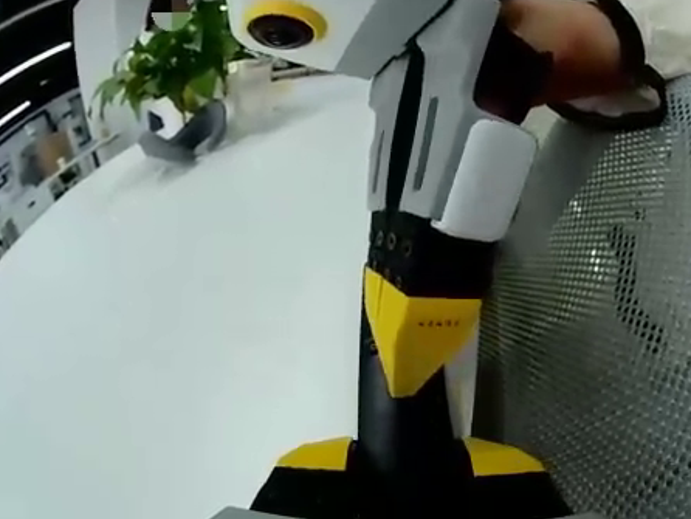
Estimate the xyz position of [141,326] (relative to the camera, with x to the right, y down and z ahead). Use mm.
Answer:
(-161, 48, 215)

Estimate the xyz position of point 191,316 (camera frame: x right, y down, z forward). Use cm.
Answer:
(-11.2, 3.8, 21.4)

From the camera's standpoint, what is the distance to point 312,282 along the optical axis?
0.724ft

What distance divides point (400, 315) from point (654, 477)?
112 millimetres

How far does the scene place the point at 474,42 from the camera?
0.068m

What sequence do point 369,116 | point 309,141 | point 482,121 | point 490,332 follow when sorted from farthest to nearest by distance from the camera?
point 369,116
point 309,141
point 490,332
point 482,121

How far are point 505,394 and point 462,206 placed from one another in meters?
0.122

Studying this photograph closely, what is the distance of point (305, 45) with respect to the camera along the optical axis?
0.103 m

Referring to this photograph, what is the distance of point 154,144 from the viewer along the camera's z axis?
44.3cm

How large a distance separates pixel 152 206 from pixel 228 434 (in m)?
0.363

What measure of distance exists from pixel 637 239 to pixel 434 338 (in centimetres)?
10.5

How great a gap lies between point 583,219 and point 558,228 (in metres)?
0.018

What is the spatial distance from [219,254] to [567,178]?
10.46 inches

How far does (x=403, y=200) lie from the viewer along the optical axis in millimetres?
97

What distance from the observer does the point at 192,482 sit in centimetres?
12.1

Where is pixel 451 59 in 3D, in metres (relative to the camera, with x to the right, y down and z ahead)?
(0.026, -0.056, 0.075)

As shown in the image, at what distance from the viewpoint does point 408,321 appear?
95 millimetres

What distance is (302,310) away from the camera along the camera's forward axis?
0.661ft

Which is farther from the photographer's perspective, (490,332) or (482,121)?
(490,332)

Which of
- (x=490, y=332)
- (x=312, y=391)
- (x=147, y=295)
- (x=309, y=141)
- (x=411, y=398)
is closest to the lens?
(x=411, y=398)

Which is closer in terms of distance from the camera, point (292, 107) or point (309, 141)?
point (309, 141)

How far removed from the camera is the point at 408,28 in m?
0.087

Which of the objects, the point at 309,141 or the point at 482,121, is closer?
the point at 482,121
